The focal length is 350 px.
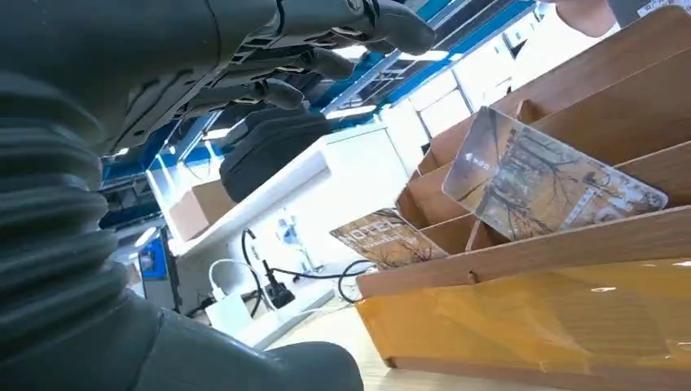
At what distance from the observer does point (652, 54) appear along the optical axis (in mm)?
204

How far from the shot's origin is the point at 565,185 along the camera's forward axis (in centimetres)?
15.6

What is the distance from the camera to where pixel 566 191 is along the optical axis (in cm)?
15.6

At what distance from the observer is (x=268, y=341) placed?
418 millimetres

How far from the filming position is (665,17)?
0.644 feet

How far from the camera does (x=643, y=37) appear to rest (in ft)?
0.672

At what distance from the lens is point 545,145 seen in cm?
15.9

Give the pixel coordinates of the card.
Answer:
[547,183]

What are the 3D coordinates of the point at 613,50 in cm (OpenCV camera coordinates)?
(16.2, -9.4, 21.6)

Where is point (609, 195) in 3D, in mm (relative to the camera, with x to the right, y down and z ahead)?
(106, -2, 144)

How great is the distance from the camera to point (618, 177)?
0.462ft
